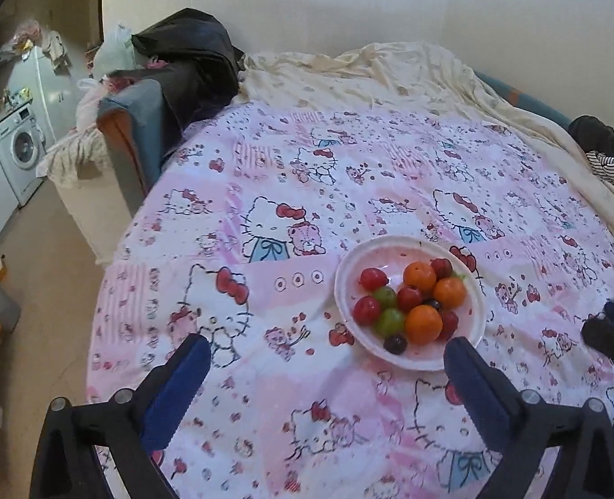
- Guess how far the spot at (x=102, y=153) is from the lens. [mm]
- 522 mm
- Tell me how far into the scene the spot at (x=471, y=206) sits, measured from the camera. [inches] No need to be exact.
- 17 in
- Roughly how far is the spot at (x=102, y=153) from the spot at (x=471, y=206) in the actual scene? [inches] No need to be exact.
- 33 in
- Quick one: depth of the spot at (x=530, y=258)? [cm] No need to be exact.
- 35 cm
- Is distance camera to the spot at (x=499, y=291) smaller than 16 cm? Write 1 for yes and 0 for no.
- 0
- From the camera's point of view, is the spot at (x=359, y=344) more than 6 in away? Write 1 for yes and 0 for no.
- 1
